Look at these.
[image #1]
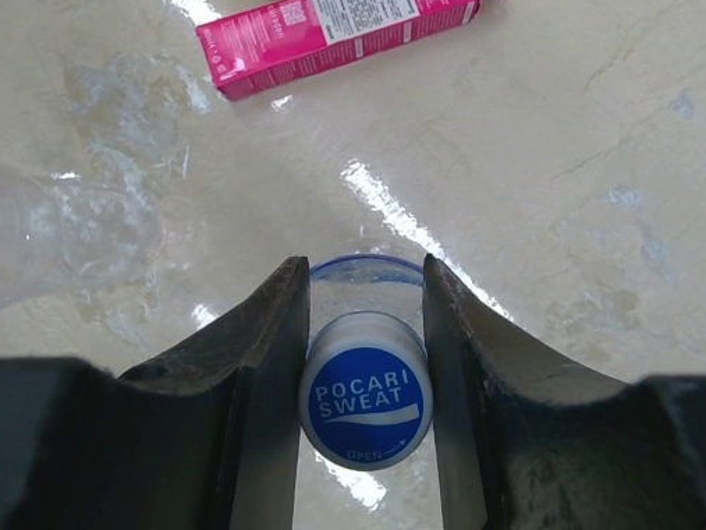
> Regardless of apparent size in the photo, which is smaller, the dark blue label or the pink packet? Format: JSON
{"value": "dark blue label"}
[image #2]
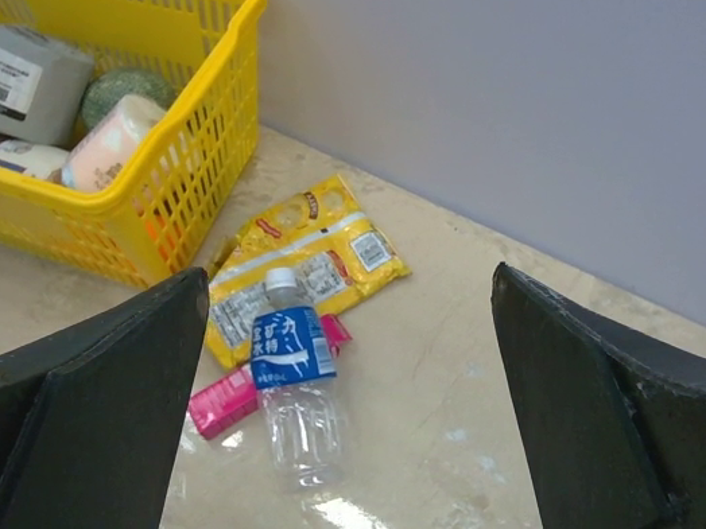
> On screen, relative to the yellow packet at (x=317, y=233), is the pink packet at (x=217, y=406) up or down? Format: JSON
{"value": "down"}
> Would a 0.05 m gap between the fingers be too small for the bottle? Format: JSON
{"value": true}
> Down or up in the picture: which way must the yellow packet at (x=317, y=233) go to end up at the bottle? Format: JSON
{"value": "down"}
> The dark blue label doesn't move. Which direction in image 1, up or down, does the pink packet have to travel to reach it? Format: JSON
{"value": "down"}
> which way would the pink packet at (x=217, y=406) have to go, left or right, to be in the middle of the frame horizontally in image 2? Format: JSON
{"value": "right"}
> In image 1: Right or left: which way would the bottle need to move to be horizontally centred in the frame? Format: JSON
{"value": "right"}
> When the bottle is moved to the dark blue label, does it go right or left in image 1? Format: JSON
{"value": "right"}
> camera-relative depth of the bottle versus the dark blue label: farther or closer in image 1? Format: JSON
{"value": "farther"}
